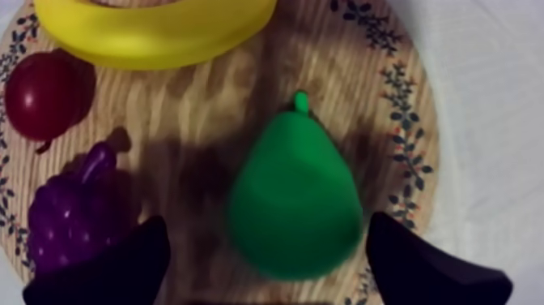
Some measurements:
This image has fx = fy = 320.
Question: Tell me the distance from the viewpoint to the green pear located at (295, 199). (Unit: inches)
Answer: about 5.0 inches

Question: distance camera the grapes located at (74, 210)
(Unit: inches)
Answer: about 4.8 inches

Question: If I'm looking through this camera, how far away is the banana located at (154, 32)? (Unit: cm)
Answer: about 12.8 centimetres

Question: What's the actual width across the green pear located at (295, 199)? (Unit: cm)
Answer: about 6.1 centimetres

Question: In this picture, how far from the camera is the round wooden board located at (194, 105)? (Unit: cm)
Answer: about 16.6 centimetres

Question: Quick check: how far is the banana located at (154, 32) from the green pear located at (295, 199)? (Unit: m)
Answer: about 0.098 metres

